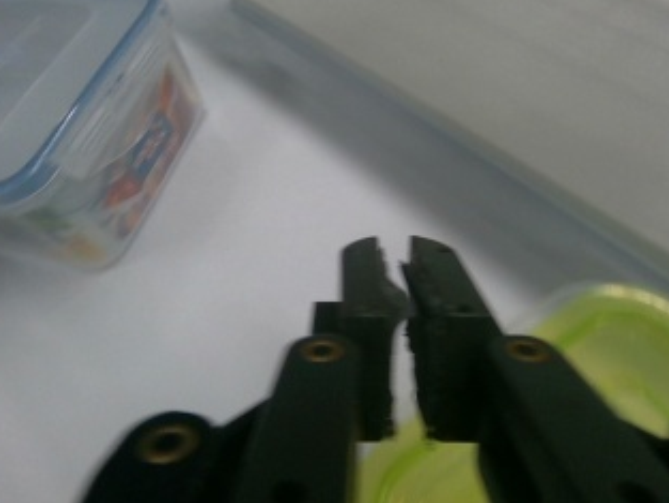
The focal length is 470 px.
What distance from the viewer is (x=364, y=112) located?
245mm

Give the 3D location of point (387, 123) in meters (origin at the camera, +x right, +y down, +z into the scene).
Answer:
(0.028, -0.066, 0.238)

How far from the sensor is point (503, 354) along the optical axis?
2.75 inches

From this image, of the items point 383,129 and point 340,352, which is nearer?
point 340,352

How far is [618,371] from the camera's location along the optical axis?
166mm

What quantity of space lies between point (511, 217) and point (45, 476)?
215 millimetres

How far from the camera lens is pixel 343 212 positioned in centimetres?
21.7

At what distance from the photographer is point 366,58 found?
241 millimetres

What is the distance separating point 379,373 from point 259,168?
177 millimetres

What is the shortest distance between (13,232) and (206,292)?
0.079m

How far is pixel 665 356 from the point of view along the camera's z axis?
0.542 ft

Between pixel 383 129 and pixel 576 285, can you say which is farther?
pixel 383 129

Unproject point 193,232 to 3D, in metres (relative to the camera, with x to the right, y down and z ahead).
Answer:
(-0.067, -0.009, 0.224)

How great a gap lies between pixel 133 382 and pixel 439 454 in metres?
0.125

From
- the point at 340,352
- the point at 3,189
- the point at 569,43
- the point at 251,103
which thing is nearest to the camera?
the point at 340,352

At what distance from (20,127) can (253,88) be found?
0.408 feet

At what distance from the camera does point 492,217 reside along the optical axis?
0.669ft

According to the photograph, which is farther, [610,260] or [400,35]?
[400,35]

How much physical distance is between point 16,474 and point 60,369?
4.1 centimetres

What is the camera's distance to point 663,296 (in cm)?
17.5

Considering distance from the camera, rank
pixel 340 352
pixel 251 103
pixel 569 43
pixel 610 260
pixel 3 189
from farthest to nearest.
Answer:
pixel 251 103
pixel 569 43
pixel 610 260
pixel 3 189
pixel 340 352

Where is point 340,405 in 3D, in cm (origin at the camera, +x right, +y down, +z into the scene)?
(0.1, 2.0, 6.1)

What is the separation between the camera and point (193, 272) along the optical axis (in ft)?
0.702
